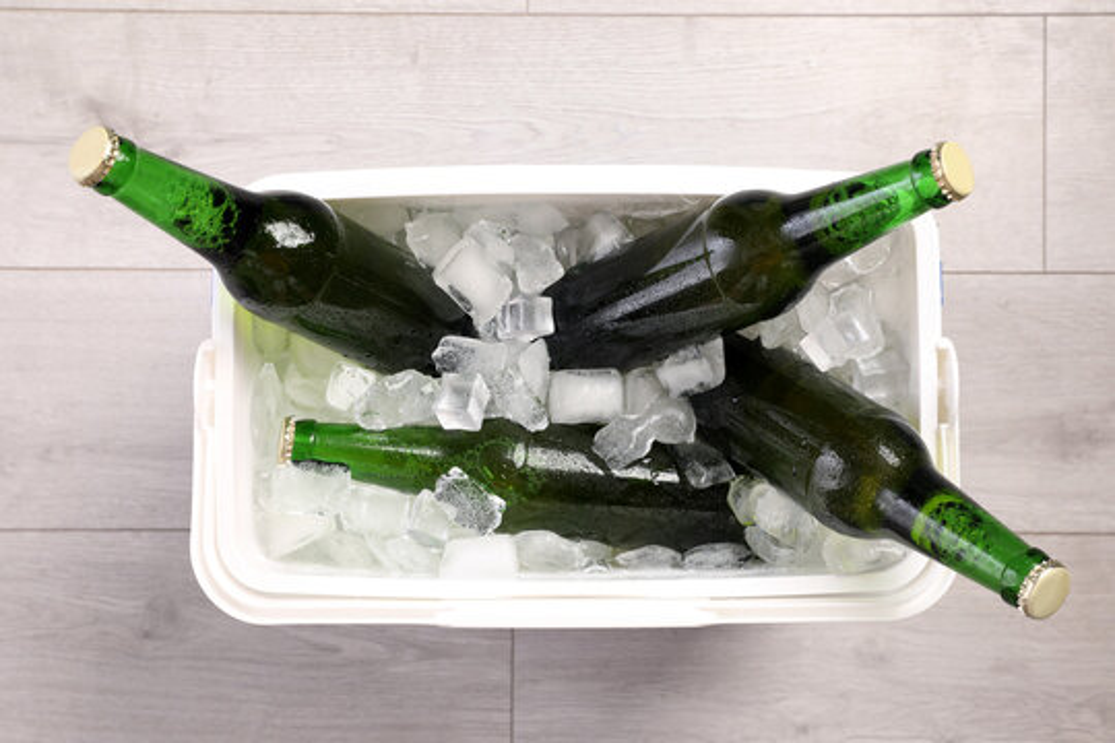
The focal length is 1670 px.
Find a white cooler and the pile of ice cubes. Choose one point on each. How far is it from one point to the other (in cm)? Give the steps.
White cooler: at (550, 593), depth ≈ 87.2 cm
Pile of ice cubes: at (537, 401), depth ≈ 89.2 cm
Difference across the image ≈ 10.0 cm
Depth difference = 89.2 - 87.2 = 2.0 cm
Distance = √(difference across the image² + depth difference²) = √(10.0² + 2.0²) = 10.2 cm
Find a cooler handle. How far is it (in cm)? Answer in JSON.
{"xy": [948, 409], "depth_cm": 87.9}
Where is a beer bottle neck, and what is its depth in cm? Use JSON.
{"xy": [973, 541], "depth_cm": 75.6}
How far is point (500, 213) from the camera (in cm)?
90.3
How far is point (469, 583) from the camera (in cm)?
87.3
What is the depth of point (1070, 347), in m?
1.148
